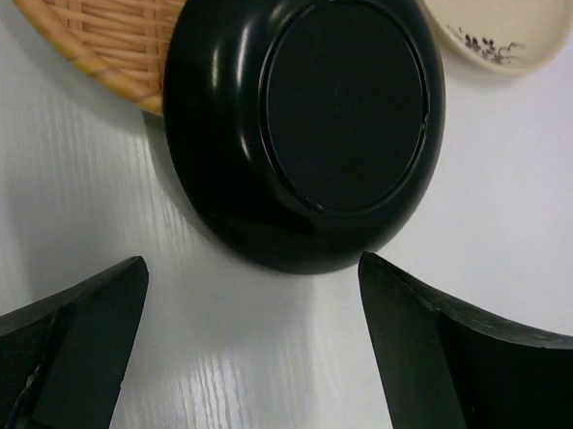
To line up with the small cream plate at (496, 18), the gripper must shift right.
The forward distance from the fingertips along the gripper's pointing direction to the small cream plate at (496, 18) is 0.167 meters.
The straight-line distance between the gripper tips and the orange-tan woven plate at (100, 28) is 0.107 meters.
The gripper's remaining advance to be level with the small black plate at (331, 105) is 0.043 meters.
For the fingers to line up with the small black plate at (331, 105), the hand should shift 0.030 meters to the right.
